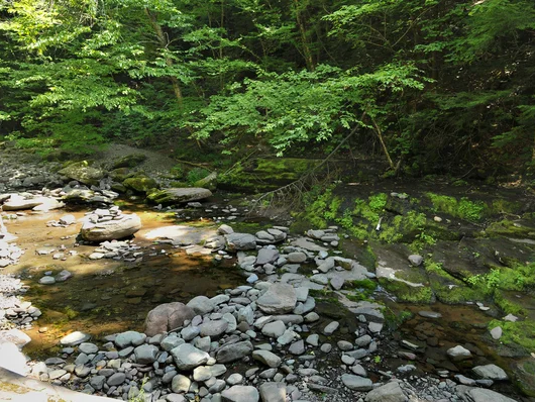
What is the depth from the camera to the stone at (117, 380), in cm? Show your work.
Edges: (107, 379), (125, 379)
Physical size across the line of sight: about 19.1 cm
Apparent size = 125 - 107 = 18 px
Focal length: about 330 px
Distance from the camera = focal length * physical size / apparent size = 330 * 19.1 / 18 = 350.2 cm
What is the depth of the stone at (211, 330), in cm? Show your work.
Edges: (199, 330), (227, 328)
Physical size across the line of sight: about 37.2 cm
Apparent size = sqrt((227 - 199)^2 + (330 - 328)^2) = 28 px
Distance from the camera = focal length * physical size / apparent size = 330 * 37.2 / 28 = 438.4 cm
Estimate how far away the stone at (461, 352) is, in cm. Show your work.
Edges: (447, 355), (469, 350)
Physical size across the line of sight: about 27.3 cm
Apparent size = sqrt((469 - 447)^2 + (355 - 350)^2) = 23 px
Distance from the camera = focal length * physical size / apparent size = 330 * 27.3 / 23 = 391.7 cm
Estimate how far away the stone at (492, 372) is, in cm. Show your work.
Edges: (471, 369), (507, 375)
Physical size across the line of sight: about 40.5 cm
Apparent size = sqrt((507 - 471)^2 + (375 - 369)^2) = 36 px
Distance from the camera = focal length * physical size / apparent size = 330 * 40.5 / 36 = 371.2 cm
